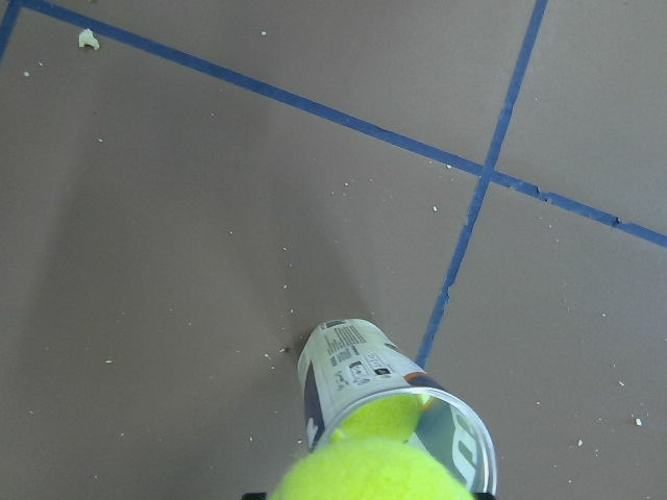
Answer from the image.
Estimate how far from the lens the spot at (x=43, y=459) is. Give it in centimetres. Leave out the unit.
38.4
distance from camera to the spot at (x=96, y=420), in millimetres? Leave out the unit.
388
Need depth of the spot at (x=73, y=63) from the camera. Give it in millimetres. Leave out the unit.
382
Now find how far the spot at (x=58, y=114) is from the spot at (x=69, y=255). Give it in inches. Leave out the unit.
4.4
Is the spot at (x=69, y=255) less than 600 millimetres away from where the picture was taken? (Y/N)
Y
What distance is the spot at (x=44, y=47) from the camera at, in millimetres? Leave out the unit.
379
